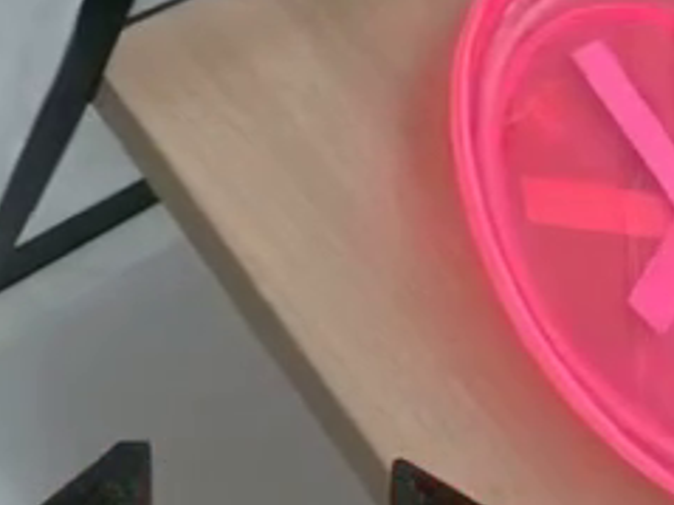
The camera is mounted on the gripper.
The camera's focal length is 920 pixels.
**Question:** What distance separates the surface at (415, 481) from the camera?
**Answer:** ~96 millimeters

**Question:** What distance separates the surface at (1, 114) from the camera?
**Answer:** ~326 millimeters

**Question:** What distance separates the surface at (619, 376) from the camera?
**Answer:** ~206 millimeters

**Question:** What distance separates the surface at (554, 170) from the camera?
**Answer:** ~222 millimeters

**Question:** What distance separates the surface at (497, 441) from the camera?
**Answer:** ~195 millimeters

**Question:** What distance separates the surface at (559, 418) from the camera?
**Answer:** ~204 millimeters

